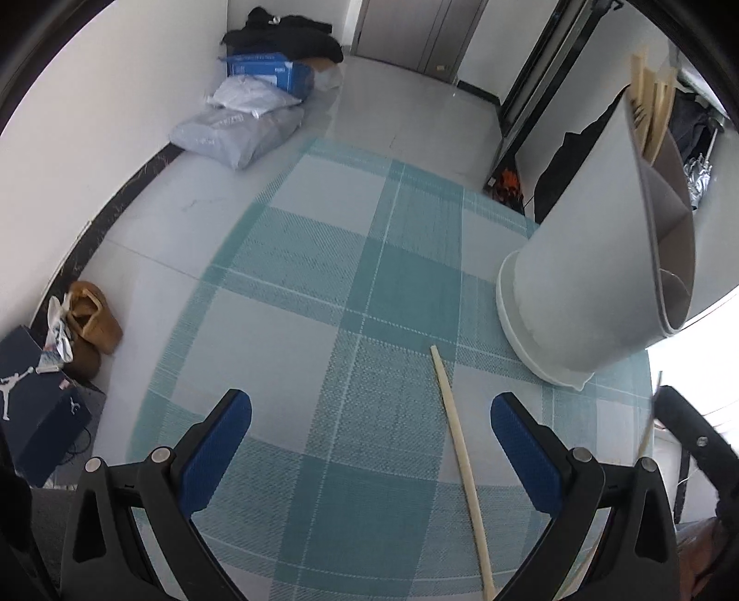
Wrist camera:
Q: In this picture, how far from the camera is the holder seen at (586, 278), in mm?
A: 109 mm
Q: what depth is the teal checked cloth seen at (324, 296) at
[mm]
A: 164 mm
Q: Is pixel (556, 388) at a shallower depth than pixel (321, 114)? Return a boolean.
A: true
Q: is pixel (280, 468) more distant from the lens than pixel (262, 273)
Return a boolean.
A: false
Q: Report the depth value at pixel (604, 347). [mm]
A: 116 mm
